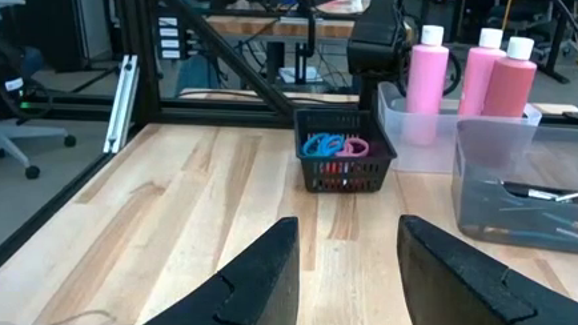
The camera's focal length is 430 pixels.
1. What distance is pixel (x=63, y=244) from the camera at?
42cm
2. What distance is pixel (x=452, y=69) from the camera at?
60cm
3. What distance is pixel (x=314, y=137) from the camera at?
59cm
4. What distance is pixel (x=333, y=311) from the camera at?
34cm
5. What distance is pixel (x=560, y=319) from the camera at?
6cm
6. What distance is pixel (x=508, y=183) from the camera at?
51cm
